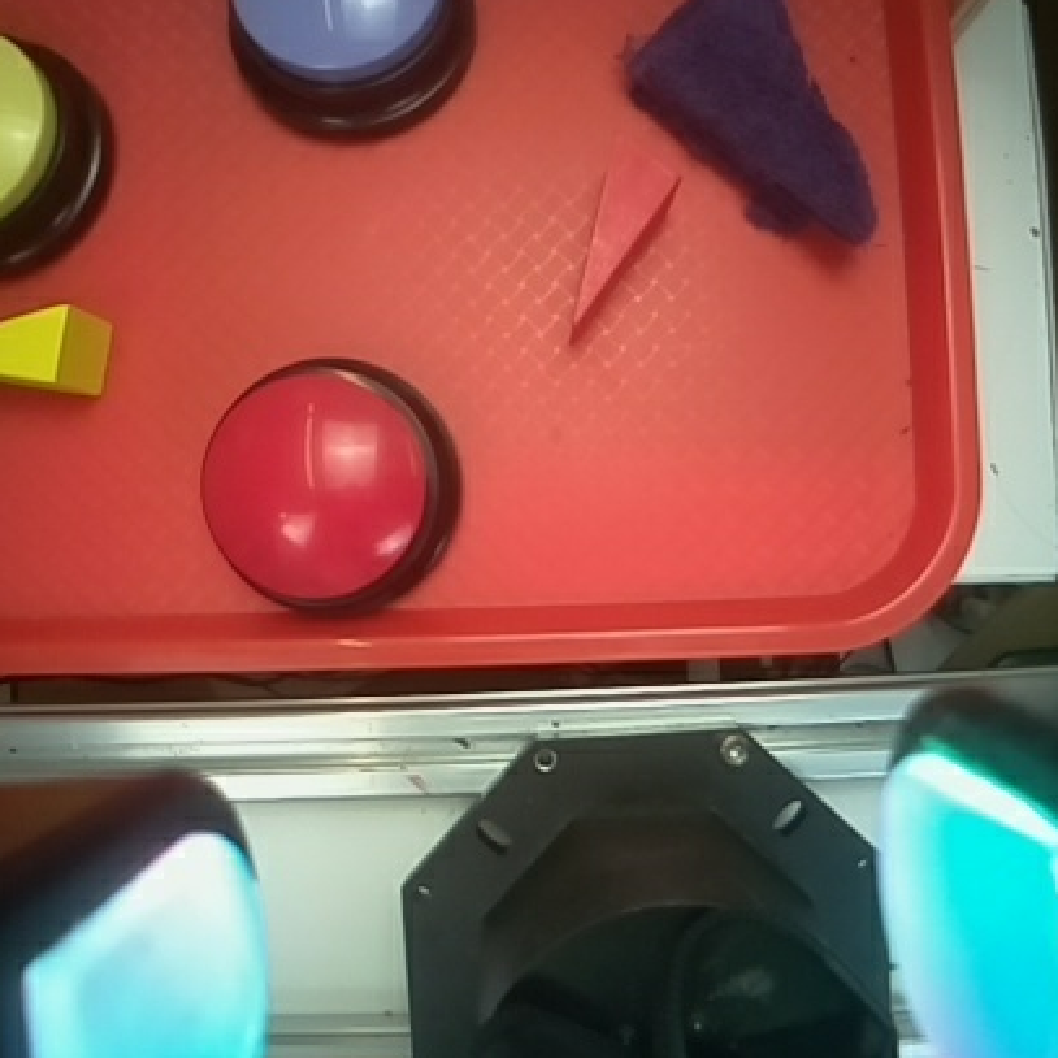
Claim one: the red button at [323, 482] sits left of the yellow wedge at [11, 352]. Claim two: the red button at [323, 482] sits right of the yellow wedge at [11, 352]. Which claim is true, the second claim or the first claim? the second claim
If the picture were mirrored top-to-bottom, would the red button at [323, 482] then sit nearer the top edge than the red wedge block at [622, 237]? yes
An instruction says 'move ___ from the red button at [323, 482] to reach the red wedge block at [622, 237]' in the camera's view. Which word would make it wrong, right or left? left
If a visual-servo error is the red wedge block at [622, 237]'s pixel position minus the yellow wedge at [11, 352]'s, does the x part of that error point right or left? right
